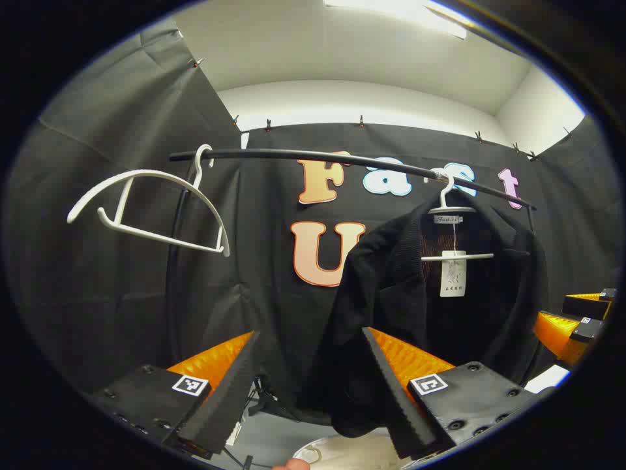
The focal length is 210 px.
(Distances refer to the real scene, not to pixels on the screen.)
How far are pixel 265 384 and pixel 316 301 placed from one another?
2.044 feet

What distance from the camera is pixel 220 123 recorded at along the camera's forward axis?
0.786 metres

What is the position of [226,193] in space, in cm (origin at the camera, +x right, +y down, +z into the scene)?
(-42.1, -23.0, 93.6)

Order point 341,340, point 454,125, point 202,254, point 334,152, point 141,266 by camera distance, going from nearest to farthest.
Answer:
1. point 341,340
2. point 141,266
3. point 202,254
4. point 334,152
5. point 454,125

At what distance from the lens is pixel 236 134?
98.0 centimetres

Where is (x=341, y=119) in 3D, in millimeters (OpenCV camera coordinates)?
(175, -811, 1094)

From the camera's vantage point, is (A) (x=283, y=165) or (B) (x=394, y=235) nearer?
(B) (x=394, y=235)

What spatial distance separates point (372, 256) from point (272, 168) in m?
0.864

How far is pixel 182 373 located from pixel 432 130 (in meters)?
1.441

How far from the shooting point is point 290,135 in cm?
108.8

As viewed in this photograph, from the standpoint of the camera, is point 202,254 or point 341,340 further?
point 202,254

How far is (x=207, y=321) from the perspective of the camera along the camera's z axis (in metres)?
0.735

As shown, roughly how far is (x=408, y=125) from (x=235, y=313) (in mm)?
1515

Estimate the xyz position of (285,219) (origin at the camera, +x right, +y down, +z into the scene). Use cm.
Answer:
(-13.2, -8.6, 97.9)

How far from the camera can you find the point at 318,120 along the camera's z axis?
3.675 ft

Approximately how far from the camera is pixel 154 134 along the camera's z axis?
0.417m

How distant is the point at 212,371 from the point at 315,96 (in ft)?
6.804

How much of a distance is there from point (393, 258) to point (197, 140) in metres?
0.813

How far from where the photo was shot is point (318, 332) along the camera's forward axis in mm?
826

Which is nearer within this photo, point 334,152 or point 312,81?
point 334,152

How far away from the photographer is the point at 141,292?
0.420m

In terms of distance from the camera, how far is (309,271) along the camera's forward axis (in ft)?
2.904

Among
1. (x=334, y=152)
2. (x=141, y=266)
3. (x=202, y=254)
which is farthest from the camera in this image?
(x=334, y=152)
